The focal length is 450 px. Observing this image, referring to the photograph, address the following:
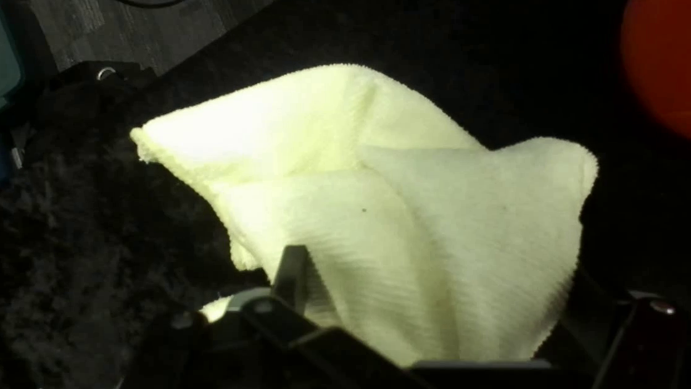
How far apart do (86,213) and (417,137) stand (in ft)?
0.574

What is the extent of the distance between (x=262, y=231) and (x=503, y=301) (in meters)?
0.084

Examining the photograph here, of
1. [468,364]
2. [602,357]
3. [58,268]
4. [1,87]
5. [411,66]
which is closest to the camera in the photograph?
[468,364]

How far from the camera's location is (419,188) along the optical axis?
0.507 feet

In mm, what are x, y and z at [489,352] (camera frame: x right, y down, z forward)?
(43, 47, 136)

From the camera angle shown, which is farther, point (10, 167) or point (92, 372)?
point (10, 167)

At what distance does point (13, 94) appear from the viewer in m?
1.190

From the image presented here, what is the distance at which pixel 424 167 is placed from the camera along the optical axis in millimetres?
159

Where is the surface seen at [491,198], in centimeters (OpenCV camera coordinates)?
(4.8, 0.1, 15.0)

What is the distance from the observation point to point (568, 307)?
0.476ft

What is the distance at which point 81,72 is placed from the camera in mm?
1262

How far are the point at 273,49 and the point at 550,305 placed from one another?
0.167 meters

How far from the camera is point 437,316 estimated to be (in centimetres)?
14.5

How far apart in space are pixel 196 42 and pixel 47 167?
119.7cm

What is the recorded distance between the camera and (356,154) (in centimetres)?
17.7

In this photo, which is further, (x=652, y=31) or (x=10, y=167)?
(x=10, y=167)

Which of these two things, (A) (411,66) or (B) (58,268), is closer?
(A) (411,66)

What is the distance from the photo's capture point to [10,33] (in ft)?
4.082

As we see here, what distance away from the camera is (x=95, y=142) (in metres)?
0.236

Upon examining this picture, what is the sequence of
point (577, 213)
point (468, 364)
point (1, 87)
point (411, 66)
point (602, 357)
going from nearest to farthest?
point (468, 364) → point (602, 357) → point (577, 213) → point (411, 66) → point (1, 87)

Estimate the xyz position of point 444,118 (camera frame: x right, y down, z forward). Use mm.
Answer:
(39, -30, 178)

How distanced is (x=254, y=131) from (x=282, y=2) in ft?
0.271

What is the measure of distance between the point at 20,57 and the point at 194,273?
1.349 meters
